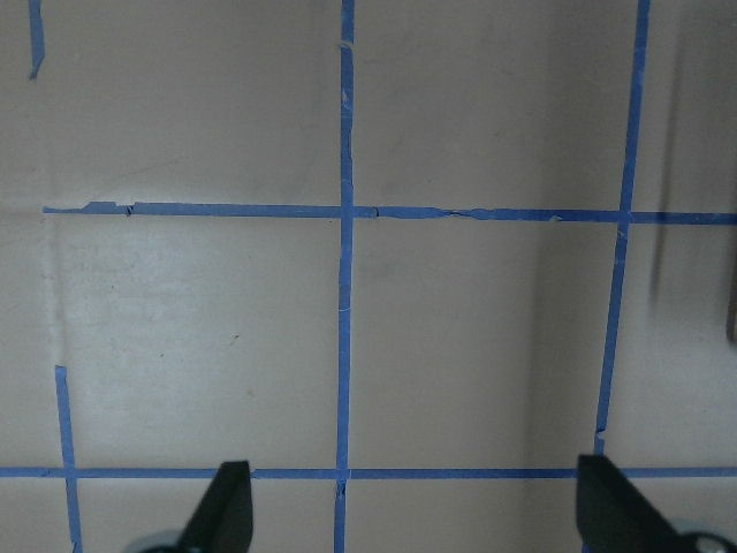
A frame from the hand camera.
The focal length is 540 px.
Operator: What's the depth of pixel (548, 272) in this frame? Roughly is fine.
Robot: 0.46 m
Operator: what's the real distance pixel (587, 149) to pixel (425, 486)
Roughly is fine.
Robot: 0.33 m
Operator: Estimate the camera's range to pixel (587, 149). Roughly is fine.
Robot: 0.45 m
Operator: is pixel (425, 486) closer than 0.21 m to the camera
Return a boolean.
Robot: False
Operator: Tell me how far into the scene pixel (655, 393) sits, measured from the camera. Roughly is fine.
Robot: 0.49 m
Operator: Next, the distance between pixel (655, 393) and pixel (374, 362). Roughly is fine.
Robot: 0.26 m
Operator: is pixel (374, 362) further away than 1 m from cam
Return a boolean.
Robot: False
